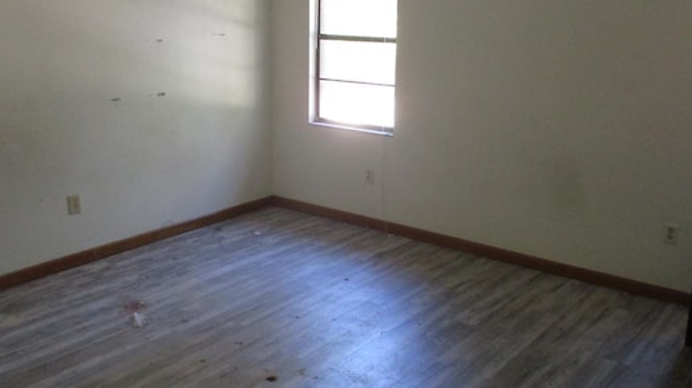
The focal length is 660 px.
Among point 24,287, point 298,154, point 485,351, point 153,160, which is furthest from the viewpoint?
point 298,154

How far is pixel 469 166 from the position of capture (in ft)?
14.7

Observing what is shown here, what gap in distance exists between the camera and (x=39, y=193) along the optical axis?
3.95 m

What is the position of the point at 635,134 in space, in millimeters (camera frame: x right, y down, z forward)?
(1651, -337, 3782)

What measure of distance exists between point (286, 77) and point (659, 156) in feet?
9.42

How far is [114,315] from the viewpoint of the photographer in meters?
3.51

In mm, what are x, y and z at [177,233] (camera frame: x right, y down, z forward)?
(-1241, 288, 4850)

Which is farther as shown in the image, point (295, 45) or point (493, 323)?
point (295, 45)

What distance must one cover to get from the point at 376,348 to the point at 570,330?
104 centimetres

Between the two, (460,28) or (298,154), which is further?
(298,154)

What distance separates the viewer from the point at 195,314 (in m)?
3.55

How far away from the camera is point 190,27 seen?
466 centimetres

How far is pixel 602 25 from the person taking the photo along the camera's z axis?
3776 millimetres

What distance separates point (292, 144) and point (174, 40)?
134cm

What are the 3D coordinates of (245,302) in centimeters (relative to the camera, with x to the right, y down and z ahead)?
(-57, 61, 371)

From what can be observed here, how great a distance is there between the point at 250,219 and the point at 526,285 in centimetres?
225

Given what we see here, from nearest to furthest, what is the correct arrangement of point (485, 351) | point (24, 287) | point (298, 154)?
point (485, 351) → point (24, 287) → point (298, 154)

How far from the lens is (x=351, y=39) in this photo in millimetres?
4992

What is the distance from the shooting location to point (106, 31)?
413cm

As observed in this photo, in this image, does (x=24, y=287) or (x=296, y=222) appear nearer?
(x=24, y=287)

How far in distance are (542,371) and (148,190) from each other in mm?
2901

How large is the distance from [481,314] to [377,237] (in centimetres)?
143

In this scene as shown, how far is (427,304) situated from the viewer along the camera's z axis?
3.72 metres
